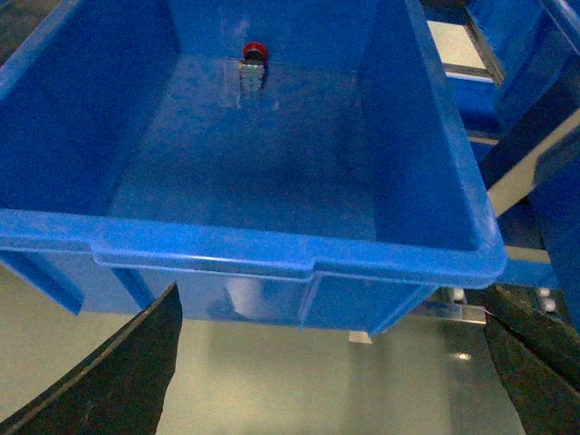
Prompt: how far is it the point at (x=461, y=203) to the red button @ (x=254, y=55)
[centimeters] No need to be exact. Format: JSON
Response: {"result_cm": 46}

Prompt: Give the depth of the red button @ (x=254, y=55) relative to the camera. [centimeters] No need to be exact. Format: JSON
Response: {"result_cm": 58}

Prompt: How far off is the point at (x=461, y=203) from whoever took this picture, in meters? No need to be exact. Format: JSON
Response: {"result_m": 0.24}

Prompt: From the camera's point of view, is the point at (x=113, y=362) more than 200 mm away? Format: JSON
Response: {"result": false}

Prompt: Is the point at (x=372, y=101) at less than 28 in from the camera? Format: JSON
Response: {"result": true}

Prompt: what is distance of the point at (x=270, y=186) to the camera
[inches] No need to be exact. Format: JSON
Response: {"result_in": 18}

